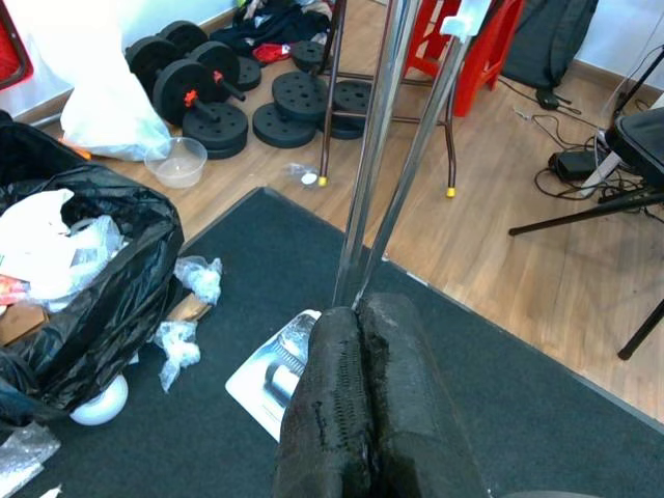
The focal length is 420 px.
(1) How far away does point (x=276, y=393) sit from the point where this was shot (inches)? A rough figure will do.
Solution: roughly 30 inches
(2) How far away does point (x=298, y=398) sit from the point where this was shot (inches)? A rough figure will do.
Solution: roughly 3 inches
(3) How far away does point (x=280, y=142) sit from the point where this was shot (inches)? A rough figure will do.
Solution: roughly 48 inches
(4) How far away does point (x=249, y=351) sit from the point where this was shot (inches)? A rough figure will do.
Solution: roughly 33 inches
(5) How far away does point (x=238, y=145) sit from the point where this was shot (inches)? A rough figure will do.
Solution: roughly 46 inches
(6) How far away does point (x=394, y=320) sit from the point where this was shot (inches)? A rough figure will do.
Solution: roughly 3 inches
